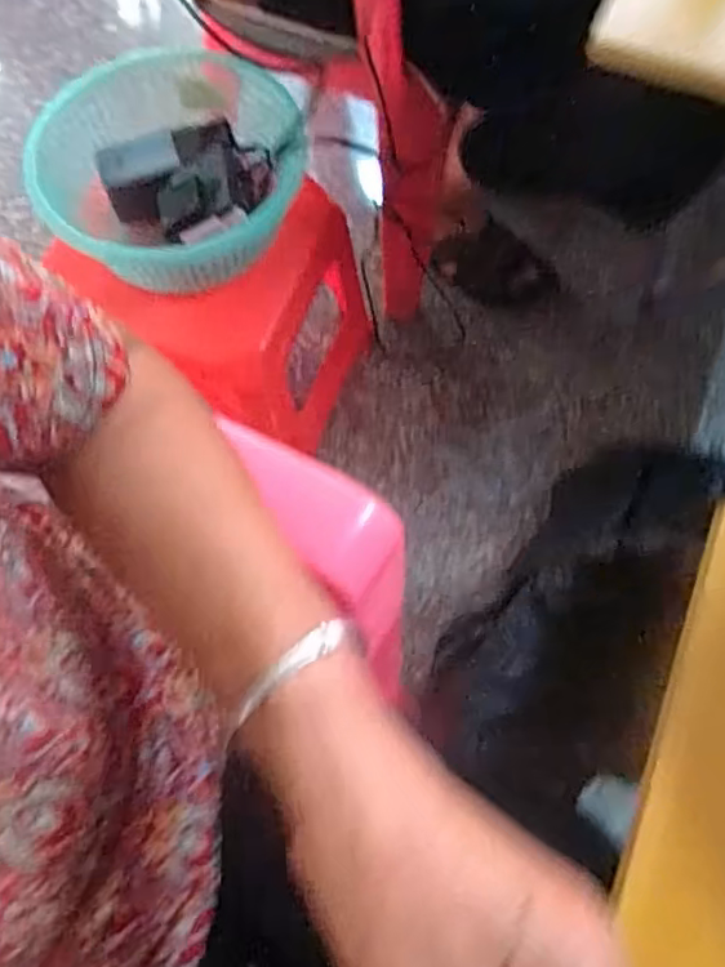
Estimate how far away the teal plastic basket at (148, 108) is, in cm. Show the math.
Edge pixels: (21, 167), (307, 167)
Real span: about 26.8 cm
Apparent span = 307 - 21 = 286 px
Focal length: about 740 px
Distance = focal length * real span / apparent span = 740 * 26.8 / 286 = 69.3 cm
